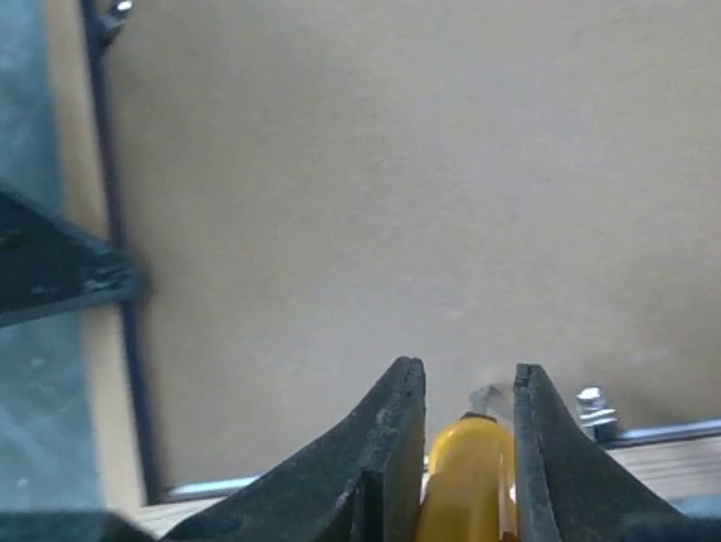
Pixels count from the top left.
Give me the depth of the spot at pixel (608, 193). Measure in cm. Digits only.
21.6

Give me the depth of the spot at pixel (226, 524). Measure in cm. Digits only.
7.6

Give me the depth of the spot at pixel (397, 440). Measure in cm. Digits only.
10.2

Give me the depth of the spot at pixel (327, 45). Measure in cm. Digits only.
25.5

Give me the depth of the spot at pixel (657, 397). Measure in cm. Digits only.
20.9

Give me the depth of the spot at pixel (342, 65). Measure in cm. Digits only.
25.3

